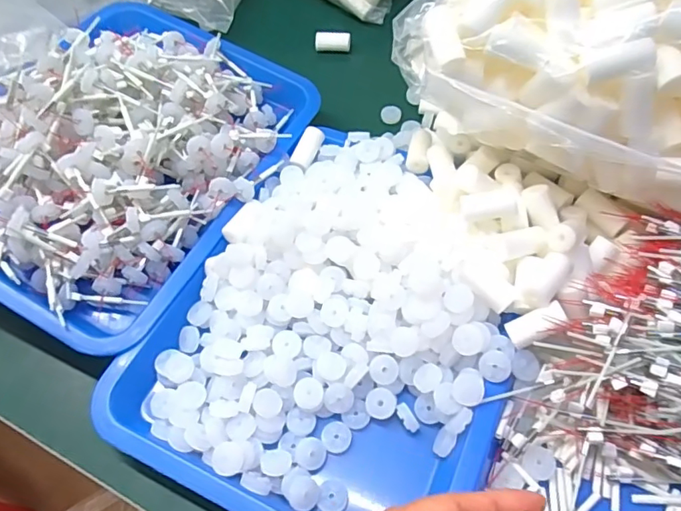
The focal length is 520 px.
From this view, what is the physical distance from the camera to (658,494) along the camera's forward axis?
0.333 meters

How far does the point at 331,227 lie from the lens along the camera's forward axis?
1.359 feet

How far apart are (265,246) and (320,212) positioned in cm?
5.2

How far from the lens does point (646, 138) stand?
34.7 centimetres

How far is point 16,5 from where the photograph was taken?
0.499m

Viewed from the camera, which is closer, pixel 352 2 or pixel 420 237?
pixel 420 237

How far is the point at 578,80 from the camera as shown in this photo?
0.329 m

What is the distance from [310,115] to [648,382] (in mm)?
360

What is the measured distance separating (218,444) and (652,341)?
0.283m

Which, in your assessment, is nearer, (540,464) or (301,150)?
(540,464)

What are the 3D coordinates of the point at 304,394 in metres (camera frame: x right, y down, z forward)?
(-0.025, 0.097, 0.363)

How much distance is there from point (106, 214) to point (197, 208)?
7.1cm

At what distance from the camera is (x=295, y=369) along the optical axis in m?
0.377

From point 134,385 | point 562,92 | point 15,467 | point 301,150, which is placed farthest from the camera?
point 15,467

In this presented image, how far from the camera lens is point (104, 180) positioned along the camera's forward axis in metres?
0.404

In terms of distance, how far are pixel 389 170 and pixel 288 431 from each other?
0.234 meters

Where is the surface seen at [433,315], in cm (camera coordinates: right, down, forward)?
(6.4, 4.2, 36.1)

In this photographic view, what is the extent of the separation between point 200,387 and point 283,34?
0.456 metres

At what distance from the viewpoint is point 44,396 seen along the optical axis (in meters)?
0.417

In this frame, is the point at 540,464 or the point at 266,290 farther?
the point at 266,290

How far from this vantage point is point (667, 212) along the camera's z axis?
373 mm

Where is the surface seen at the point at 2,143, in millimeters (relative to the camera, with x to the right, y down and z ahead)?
(-269, -90, 413)

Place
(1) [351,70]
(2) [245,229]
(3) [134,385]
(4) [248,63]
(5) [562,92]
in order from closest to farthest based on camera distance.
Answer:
1. (5) [562,92]
2. (3) [134,385]
3. (2) [245,229]
4. (4) [248,63]
5. (1) [351,70]
